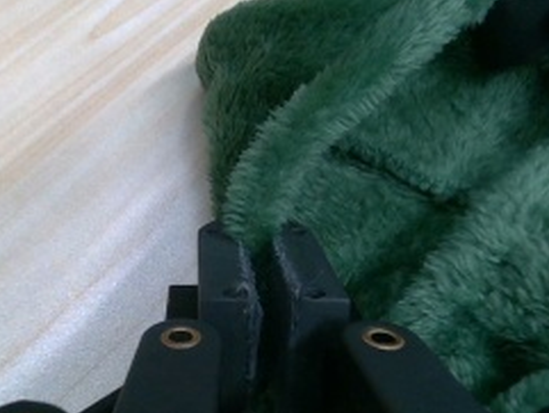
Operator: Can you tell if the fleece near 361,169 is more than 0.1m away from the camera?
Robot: Yes.
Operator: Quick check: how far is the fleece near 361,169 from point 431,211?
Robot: 1.8cm.
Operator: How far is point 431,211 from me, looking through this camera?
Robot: 11.1cm.
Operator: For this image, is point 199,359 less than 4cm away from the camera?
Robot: No.
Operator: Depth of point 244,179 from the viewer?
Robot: 9.2cm.
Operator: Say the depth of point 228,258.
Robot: 8.7cm.
